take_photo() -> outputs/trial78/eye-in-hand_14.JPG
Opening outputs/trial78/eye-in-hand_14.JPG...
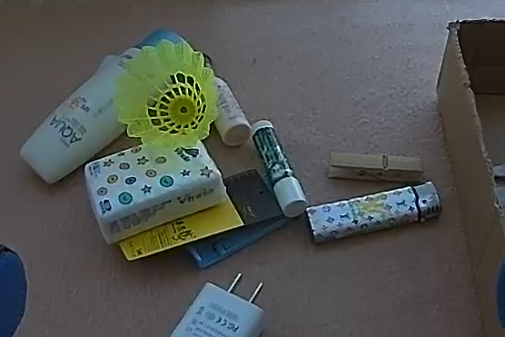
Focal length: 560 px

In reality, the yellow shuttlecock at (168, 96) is 6 cm wide.
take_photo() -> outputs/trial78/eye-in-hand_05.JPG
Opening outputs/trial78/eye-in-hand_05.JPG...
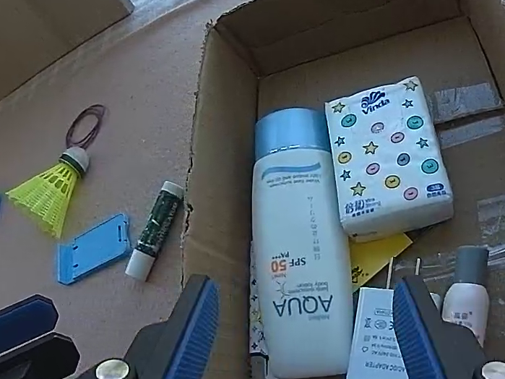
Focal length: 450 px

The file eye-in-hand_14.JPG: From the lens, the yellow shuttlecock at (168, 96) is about 32 cm away.
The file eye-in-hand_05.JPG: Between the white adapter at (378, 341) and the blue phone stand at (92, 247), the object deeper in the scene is the blue phone stand.
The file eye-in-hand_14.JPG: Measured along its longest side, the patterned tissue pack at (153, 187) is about 7 cm.
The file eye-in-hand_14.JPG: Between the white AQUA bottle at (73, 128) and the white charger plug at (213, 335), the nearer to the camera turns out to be the white charger plug.
